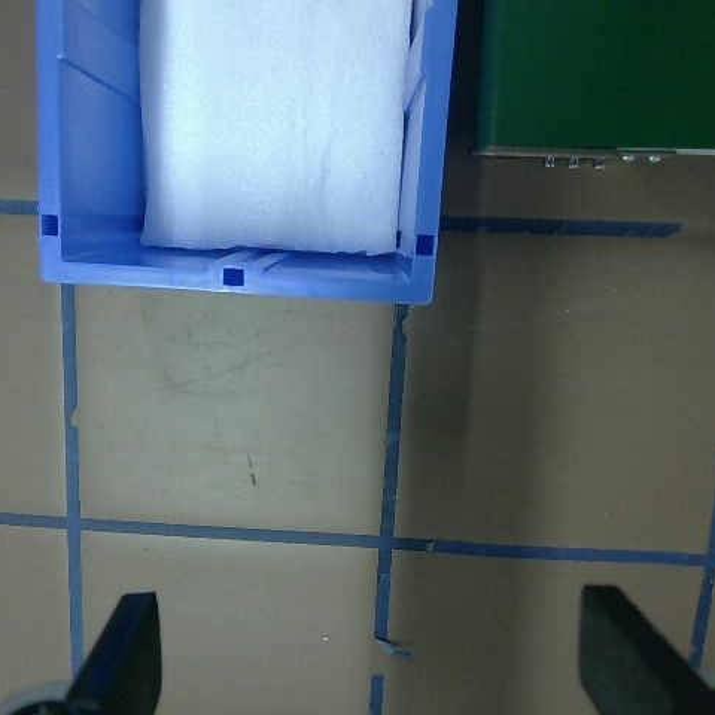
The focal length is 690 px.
Prompt: Need the left-right offset of the blue plastic bin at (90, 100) wrt the fingertips.
a) right 0.133 m b) left 0.133 m
Response: b

Prompt: What's the approach distance from the fingertips to the blue plastic bin?
a) 0.413 m b) 0.128 m c) 0.230 m
Response: c

Prompt: wrist camera: gripper needs up or down to point at the blue plastic bin?
a) up b) down
Response: a

